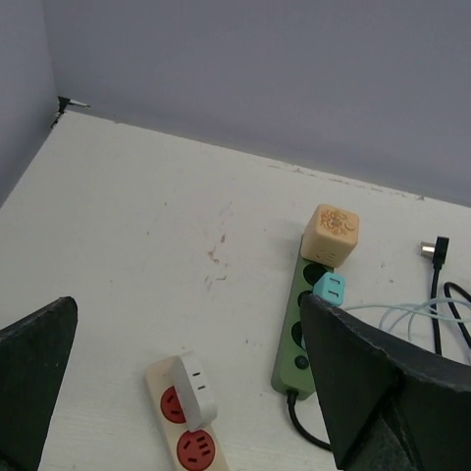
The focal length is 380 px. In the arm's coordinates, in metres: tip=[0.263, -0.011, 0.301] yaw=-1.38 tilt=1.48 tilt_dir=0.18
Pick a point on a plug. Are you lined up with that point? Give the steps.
Plug: at (191, 385)
Going straight down, the gripper lands at: (155, 437)
Gap right in the picture ≈ 0.025 m
Gap up in the picture ≈ 0.029 m
Picture right, in the arm's axes = (cos(yaw), sin(yaw)) = (cos(-1.38), sin(-1.38)) = (0.190, -0.982)
Picture up, in the arm's axes = (-sin(yaw), cos(yaw)) = (0.982, 0.190)
Move = gap right * picture right + gap up * picture up = 0.025 * (0.190, -0.982) + 0.029 * (0.982, 0.190) = (0.033, -0.019) m
Goal = tip + move = (0.263, -0.011) + (0.033, -0.019) = (0.296, -0.030) m
Distance to move = sqrt(0.033^2 + (-0.019)^2) = 0.038 m
Lined up (within 0.02 m)? 0.038 >= 0.02, so no
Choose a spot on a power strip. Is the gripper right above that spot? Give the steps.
Power strip: at (194, 450)
Going straight down, the gripper lands at: (155, 437)
Gap right in the picture ≈ 0.036 m
Gap up in the picture ≈ -0.015 m
Picture right, in the arm's axes = (cos(yaw), sin(yaw)) = (cos(-1.38), sin(-1.38)) = (0.190, -0.982)
Picture up, in the arm's axes = (-sin(yaw), cos(yaw)) = (0.982, 0.190)
Move = gap right * picture right + gap up * picture up = 0.036 * (0.190, -0.982) + (-0.015) * (0.982, 0.190) = (-0.008, -0.038) m
Goal = tip + move = (0.263, -0.011) + (-0.008, -0.038) = (0.255, -0.049) m
Distance to move = sqrt((-0.008)^2 + (-0.038)^2) = 0.039 m
Lined up (within 0.02 m)? 0.039 >= 0.02, so no
